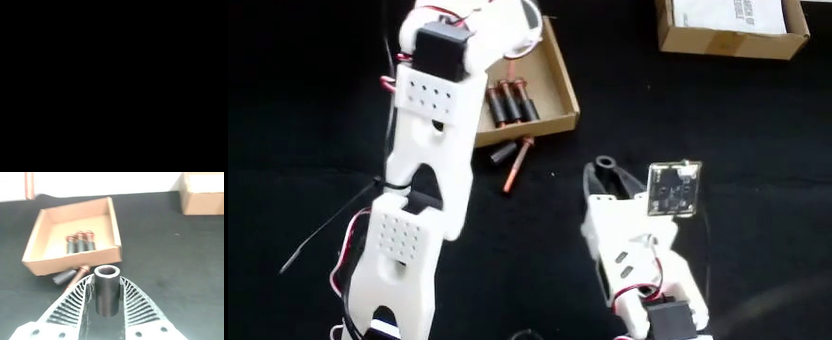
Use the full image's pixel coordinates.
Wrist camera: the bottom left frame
[request] What distance separates the dark sleeve at [107, 292] from the open cardboard box at [77, 260] (centimeters)?
[reply] 14.5cm.
[request] width of the dark sleeve at [107, 292] (centimeters)?
[reply] 1.9cm.
[request] What's the biggest dimension of the dark sleeve at [107, 292] (centimeters)?
[reply] 4.2cm.
[request] What's the distance to the dark sleeve at [107, 292] from the camera position (centimeters)?
[reply] 12.0cm.
